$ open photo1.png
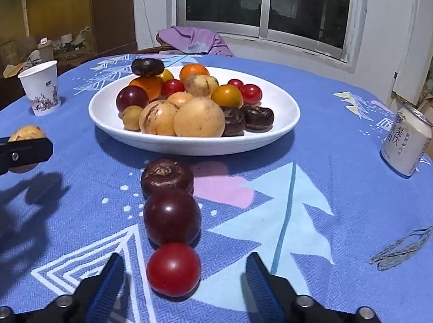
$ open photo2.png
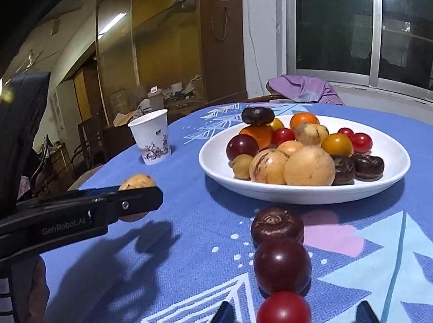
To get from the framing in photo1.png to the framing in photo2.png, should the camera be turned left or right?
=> Left
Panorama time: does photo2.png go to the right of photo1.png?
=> No
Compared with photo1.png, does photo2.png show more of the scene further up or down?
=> Up
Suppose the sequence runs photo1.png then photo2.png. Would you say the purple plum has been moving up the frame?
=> No
